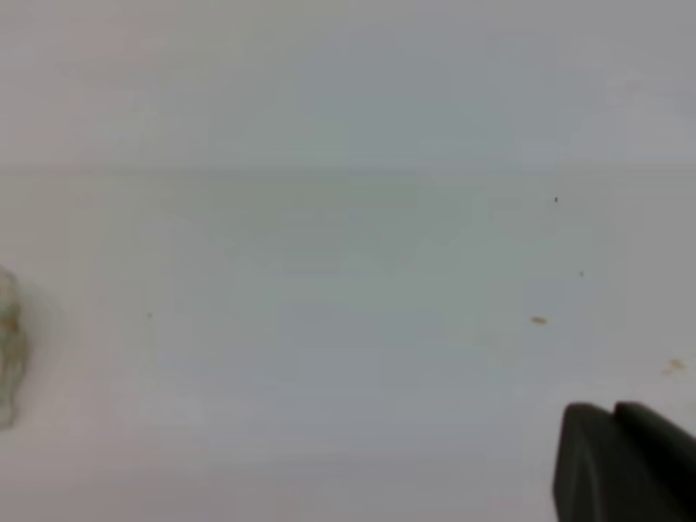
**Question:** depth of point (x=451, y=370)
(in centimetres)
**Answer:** Point (x=451, y=370) sits about 42.1cm away.

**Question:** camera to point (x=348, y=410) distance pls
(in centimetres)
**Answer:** About 38.7cm from the camera.

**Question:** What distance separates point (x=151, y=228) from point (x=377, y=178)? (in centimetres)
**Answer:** approx 20.7cm

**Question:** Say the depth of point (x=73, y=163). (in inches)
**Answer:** About 23.2in from the camera.

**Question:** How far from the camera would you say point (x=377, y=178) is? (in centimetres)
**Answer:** The depth is 60.4cm.

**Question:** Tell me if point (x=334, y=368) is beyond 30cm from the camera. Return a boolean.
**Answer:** True

